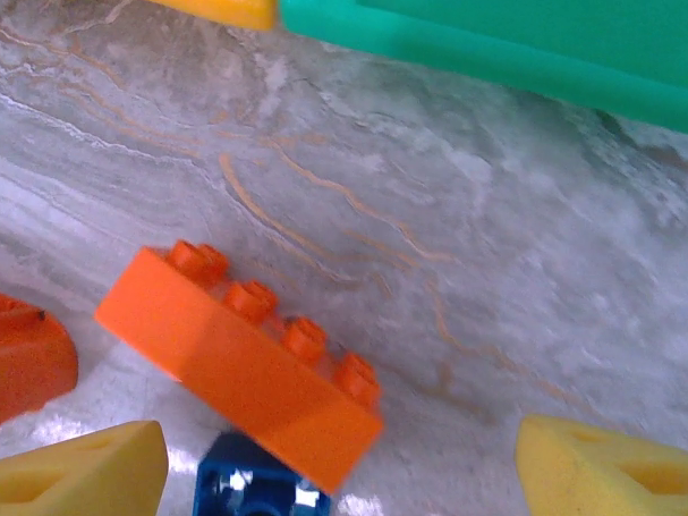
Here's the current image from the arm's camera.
Suppose the image is a map with north at the top. Is the orange lego at (212,330) north of the blue lego at (252,500)?
yes

If the items were numbered upward starting from the bottom of the picture, which of the orange lego at (212,330) or the blue lego at (252,500) gets the smaller number?
the blue lego

With x growing to the right, is centre_x minus the orange lego at (212,330)'s x less than zero?
no

